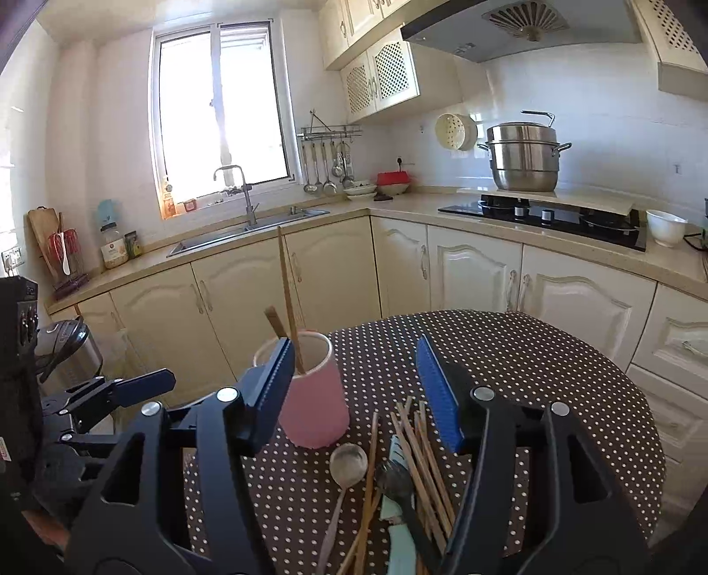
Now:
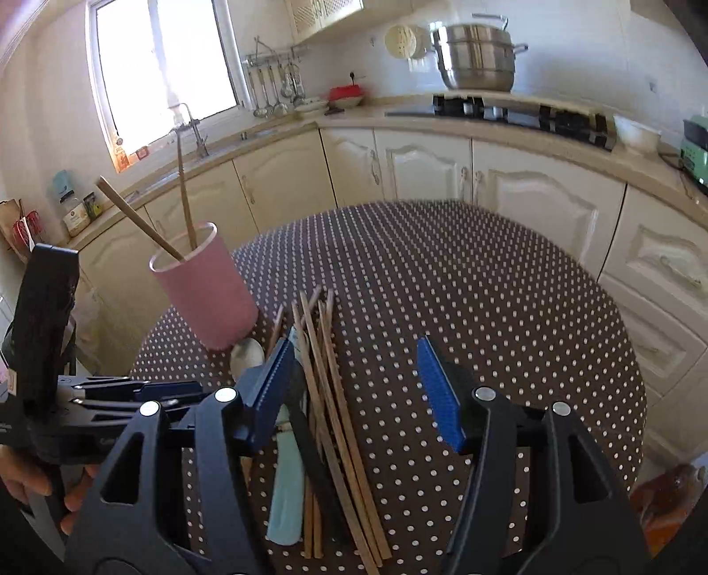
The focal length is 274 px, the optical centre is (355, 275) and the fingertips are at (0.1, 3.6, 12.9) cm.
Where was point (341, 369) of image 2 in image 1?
[441, 471]
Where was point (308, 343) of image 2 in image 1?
[410, 448]
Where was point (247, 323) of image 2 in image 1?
[341, 426]
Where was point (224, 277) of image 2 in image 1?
[334, 389]
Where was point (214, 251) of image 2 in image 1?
[331, 367]
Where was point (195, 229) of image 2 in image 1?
[298, 332]
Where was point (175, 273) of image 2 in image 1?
[299, 383]
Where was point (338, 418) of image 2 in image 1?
[444, 510]
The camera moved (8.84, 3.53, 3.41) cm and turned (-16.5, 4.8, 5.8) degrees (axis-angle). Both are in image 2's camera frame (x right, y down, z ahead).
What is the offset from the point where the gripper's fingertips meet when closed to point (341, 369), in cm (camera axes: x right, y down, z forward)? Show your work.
In image 1: (441, 471)
Lens distortion: too large to triangulate
Depth by eye ≈ 21.6 cm
Right of the camera ≈ -1.2 cm
Down from the camera ≈ 7.8 cm
From the fingertips = (right, down, depth) - fingertips = (-1.2, 7.8, 21.6) - (0.1, 3.6, 12.9) = (-1.3, 4.2, 8.7) cm
Between the fingers? no
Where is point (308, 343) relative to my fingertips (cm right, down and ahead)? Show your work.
In image 1: (410, 448)
Lens distortion: too large to triangulate
Depth by eye ≈ 23.3 cm
Right of the camera ≈ -4.1 cm
Down from the camera ≈ 6.0 cm
From the fingertips = (right, down, depth) - fingertips = (-4.1, 6.0, 23.3) - (0.1, 3.6, 12.9) = (-4.2, 2.4, 10.4) cm
Between the fingers? no
